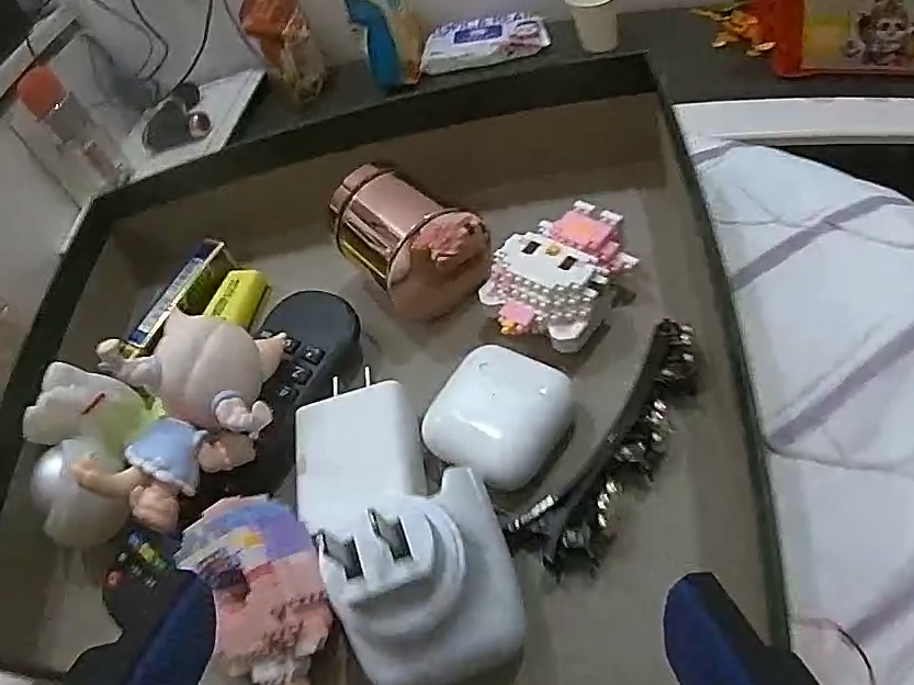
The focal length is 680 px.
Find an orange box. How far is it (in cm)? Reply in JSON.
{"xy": [890, 25], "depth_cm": 62.4}
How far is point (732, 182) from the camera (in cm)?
25.9
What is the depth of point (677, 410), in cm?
21.2
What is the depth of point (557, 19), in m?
0.96
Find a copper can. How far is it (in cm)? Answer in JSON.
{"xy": [427, 254], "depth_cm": 24.0}
